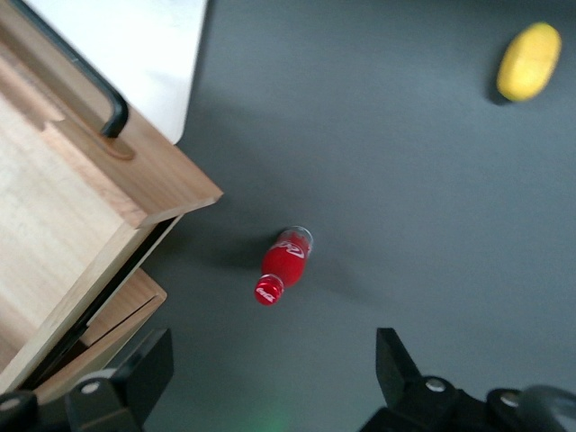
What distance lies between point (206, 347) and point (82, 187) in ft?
1.256

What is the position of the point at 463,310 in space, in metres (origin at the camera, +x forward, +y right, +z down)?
(0.527, 0.263, 0.143)

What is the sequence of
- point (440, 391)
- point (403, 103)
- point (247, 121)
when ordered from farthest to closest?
point (247, 121) → point (403, 103) → point (440, 391)

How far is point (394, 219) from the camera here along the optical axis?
51.3 cm

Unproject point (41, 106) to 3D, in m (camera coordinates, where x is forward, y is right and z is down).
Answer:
(0.243, -0.177, -0.078)

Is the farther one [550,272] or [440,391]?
[550,272]

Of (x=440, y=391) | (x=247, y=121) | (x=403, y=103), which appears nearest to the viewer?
(x=440, y=391)

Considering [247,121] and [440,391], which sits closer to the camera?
[440,391]

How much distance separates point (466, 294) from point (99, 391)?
0.534 metres

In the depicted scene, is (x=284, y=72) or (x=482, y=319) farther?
(x=482, y=319)

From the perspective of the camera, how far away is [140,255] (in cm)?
31.8

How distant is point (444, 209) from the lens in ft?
1.637

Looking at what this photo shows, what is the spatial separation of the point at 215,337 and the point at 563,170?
59.0 cm

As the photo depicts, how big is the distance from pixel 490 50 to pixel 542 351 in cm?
44.6

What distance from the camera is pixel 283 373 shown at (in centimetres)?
60.2

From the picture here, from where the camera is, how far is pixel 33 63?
0.264 metres

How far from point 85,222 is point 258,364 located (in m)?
0.391

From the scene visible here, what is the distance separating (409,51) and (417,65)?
0.021m

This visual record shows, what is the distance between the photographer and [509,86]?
0.422 metres

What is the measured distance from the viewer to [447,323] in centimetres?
53.6

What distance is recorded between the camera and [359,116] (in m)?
0.489

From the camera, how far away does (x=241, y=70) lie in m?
0.499

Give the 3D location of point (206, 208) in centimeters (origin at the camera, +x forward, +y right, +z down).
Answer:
(55.5, -13.7, -1.3)
